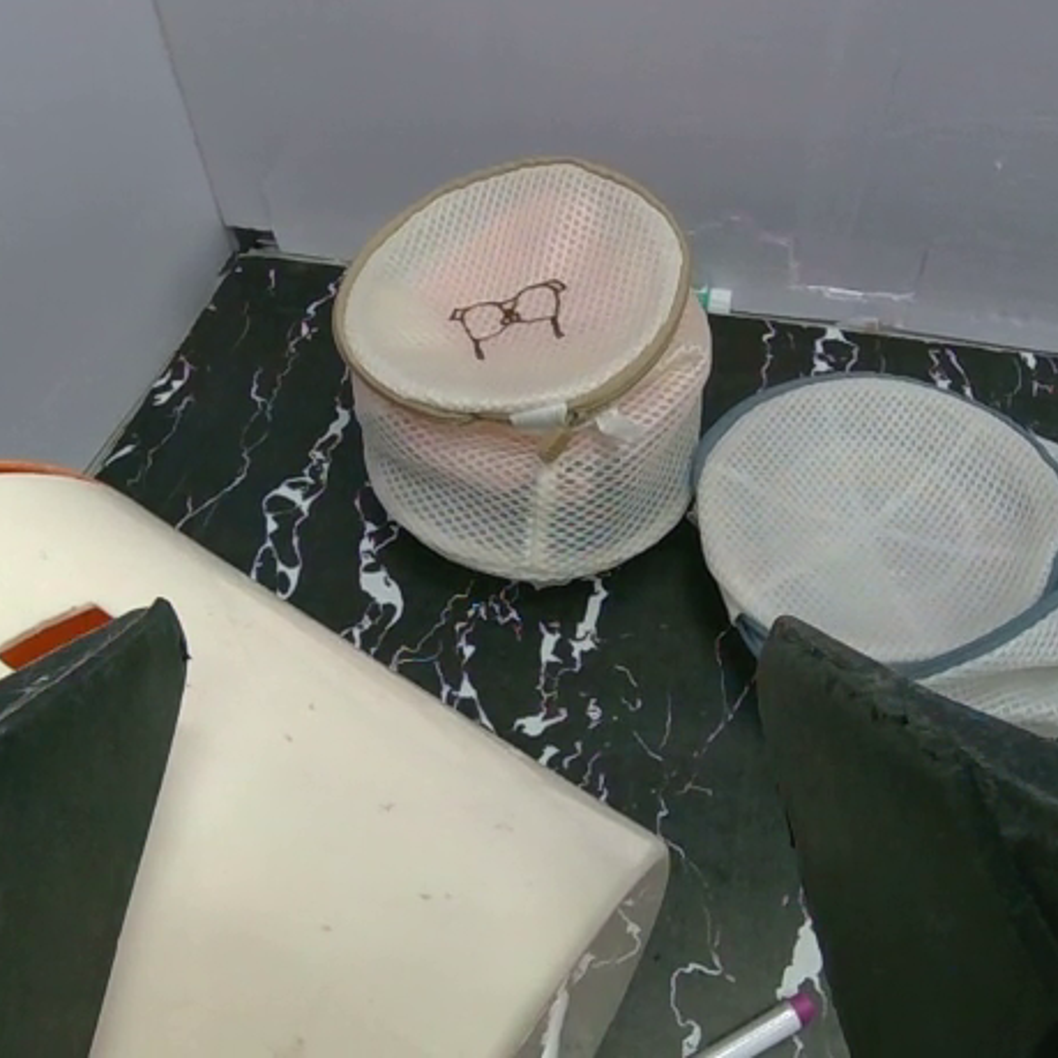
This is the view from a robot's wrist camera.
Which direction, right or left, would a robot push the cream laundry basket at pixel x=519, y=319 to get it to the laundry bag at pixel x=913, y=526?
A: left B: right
B

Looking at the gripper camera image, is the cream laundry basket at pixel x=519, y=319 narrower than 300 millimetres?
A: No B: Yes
B

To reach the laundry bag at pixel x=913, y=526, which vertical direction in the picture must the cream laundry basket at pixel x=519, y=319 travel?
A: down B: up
A

